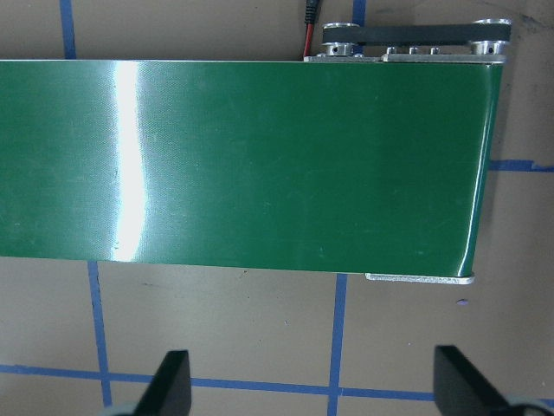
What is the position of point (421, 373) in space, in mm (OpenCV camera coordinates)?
(141, 169, 402)

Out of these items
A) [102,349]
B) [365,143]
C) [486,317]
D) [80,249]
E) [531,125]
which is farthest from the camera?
[102,349]

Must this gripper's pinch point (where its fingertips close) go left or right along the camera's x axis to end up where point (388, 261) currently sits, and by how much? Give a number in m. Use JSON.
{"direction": "right", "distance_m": 0.068}

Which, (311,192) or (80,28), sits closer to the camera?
(311,192)

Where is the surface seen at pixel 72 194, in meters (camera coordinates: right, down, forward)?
(-0.159, -0.008, 0.304)

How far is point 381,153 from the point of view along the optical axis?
281mm

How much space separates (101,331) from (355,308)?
0.261 meters

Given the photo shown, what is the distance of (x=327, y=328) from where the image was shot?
0.395 metres

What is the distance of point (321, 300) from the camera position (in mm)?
388

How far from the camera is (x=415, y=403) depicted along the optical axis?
41.1 cm

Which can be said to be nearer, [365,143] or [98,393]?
[365,143]

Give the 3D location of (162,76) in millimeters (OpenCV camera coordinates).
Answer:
(-83, -90, 278)

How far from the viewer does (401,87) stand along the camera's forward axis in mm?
269

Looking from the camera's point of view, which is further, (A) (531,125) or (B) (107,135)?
(A) (531,125)

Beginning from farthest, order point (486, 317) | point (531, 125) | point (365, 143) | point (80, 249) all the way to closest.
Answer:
point (486, 317)
point (531, 125)
point (80, 249)
point (365, 143)

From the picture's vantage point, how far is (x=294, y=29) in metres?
0.325

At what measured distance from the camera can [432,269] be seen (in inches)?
11.70

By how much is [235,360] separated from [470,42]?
1.150 feet

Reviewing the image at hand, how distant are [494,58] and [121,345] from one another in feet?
1.381

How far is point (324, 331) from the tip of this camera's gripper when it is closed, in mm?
248

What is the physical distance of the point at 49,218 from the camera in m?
0.310

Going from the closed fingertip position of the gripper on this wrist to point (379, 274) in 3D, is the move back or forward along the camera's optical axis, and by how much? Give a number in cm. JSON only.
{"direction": "forward", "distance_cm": 14.0}

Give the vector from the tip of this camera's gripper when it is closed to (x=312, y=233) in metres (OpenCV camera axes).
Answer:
(0.012, -0.039, 0.137)

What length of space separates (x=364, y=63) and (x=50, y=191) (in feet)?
0.819

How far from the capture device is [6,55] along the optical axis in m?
0.347

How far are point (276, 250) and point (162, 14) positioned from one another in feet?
0.707

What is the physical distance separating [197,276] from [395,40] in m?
0.269
